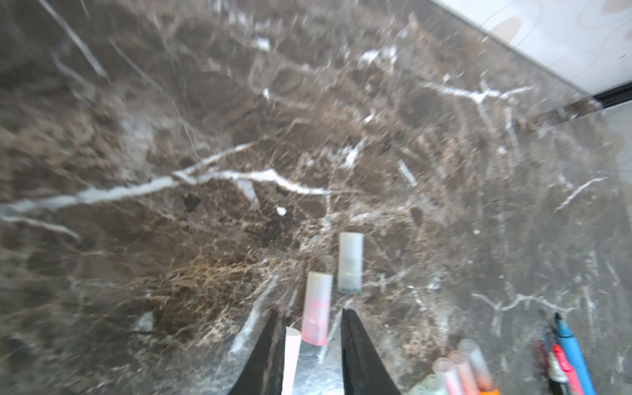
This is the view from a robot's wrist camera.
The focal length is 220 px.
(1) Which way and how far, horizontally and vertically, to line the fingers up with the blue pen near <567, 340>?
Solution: right by 29.4 cm, down by 16.6 cm
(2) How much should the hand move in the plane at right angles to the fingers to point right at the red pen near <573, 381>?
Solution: right by 28.8 cm, down by 19.2 cm
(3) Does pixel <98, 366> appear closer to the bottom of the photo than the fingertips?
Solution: yes
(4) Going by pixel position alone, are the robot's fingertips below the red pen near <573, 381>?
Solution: no
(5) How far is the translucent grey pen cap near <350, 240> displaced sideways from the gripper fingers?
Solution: right by 2.4 cm
